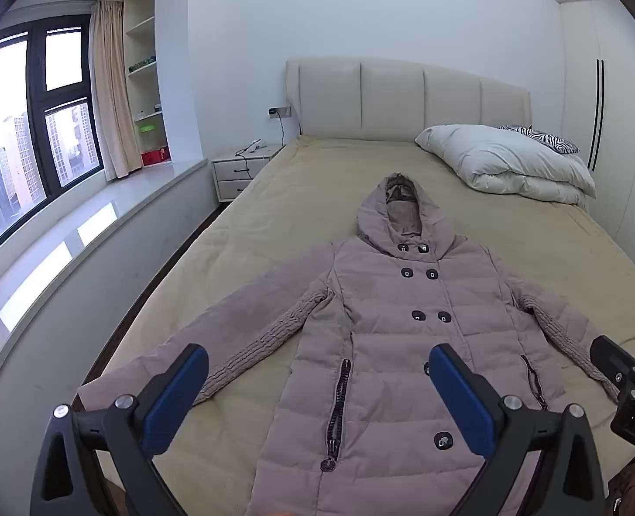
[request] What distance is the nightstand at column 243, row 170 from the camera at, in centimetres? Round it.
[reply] 190 centimetres
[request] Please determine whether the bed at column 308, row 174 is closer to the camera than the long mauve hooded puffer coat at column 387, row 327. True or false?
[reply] false
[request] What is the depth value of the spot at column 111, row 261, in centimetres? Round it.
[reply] 105 centimetres
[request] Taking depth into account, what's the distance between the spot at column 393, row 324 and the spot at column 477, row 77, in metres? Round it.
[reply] 2.05 metres
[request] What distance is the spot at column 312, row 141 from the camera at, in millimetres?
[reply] 1790 millimetres
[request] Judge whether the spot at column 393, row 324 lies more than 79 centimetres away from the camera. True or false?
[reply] false
